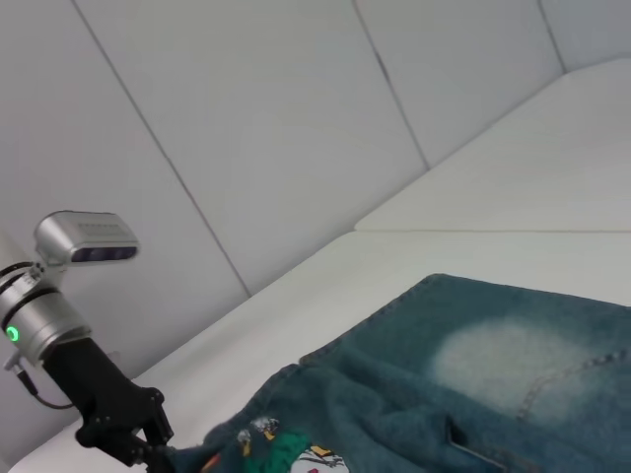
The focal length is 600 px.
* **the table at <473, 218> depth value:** 75.2 cm.
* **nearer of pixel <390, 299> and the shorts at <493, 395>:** The shorts at <493, 395>.
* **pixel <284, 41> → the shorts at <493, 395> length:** 64.9 cm.
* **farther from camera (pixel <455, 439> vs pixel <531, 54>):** Pixel <531, 54>.
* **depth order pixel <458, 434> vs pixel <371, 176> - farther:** Pixel <371, 176>.
